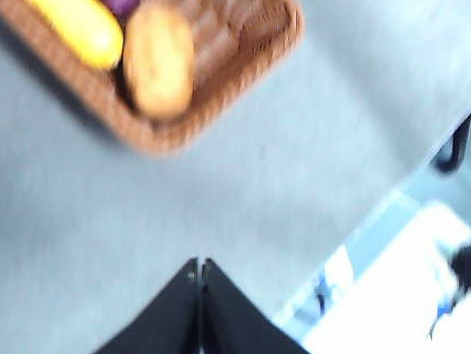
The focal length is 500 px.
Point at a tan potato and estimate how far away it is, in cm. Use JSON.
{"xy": [159, 53], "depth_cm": 42.2}
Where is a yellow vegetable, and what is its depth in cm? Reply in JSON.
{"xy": [82, 20], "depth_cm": 41.8}
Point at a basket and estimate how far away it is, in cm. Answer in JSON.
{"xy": [244, 18], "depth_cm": 50.2}
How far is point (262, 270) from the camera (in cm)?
46.4
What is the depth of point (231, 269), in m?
0.455
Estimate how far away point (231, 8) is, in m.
0.505
